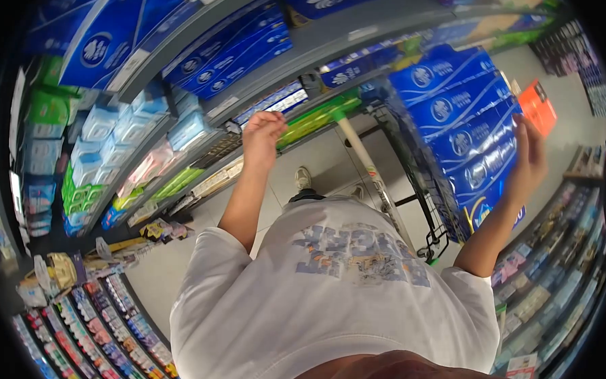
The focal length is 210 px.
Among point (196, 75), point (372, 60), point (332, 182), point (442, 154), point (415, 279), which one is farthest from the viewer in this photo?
point (332, 182)

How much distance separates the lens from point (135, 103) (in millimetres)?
338

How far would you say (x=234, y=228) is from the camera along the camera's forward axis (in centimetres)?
37.0

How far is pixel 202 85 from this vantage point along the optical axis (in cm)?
47.4

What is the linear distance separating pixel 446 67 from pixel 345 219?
0.381 m

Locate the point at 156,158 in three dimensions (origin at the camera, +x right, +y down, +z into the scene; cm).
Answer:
(-47.2, -9.8, 54.7)

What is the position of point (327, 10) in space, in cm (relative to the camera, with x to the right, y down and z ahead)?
(7.6, -55.2, 46.3)

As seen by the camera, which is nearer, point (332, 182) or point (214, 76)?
point (214, 76)

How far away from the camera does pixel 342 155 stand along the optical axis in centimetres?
139.8

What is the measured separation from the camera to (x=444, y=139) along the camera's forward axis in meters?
0.323

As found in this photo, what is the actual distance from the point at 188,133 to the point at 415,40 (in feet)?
3.171

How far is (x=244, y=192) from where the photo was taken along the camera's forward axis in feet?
1.193

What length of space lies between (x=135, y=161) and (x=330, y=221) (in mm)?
608

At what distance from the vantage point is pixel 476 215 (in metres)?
0.363

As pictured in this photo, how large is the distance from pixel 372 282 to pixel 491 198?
39.6 cm

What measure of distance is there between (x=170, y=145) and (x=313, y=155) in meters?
0.994

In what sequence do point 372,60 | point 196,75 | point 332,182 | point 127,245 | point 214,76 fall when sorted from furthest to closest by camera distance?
1. point 332,182
2. point 127,245
3. point 372,60
4. point 214,76
5. point 196,75

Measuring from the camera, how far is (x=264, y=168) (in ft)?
1.252

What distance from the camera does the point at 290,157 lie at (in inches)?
57.42

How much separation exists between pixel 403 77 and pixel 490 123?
0.220 metres

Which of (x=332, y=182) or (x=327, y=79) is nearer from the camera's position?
(x=327, y=79)

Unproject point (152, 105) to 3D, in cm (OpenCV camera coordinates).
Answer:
(-34.2, -18.9, 35.5)
